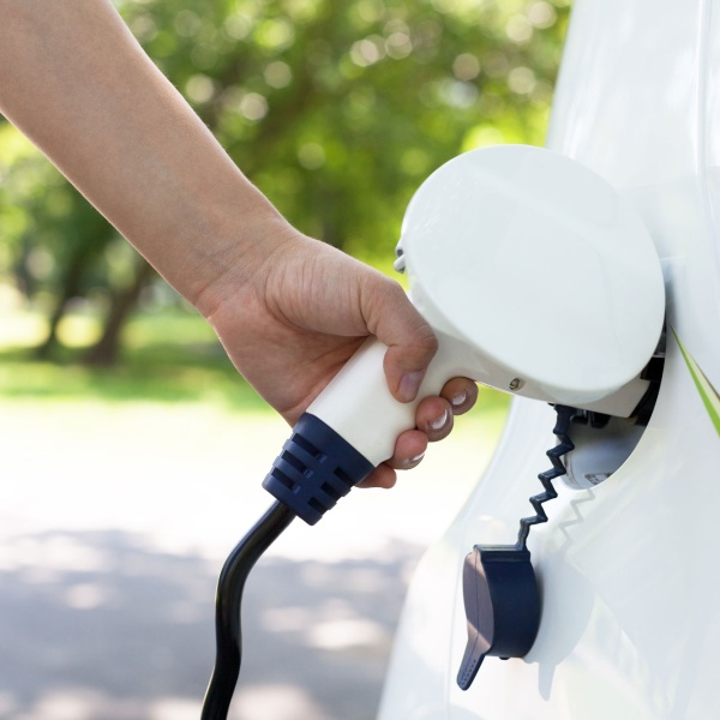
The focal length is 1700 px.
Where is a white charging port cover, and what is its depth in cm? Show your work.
Pixel: (535, 273)
Edge pixels: (430, 177), (641, 369)
Span in the image = sqrt((641 - 430)^2 + (369 - 177)^2) = 285 px
Real span ≈ 15.5 cm
Depth = focal length * real span / span in the image = 1700 * 15.5 / 285 = 92.5 cm
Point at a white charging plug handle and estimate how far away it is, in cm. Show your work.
Pixel: (373, 401)
Edge pixels: (330, 426), (449, 358)
Span in the image = sqrt((449 - 330)^2 + (426 - 358)^2) = 137 px
Real span ≈ 8.5 cm
Depth = focal length * real span / span in the image = 1700 * 8.5 / 137 = 105.5 cm
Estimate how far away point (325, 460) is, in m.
1.06
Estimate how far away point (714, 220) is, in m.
0.88
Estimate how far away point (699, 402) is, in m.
0.87
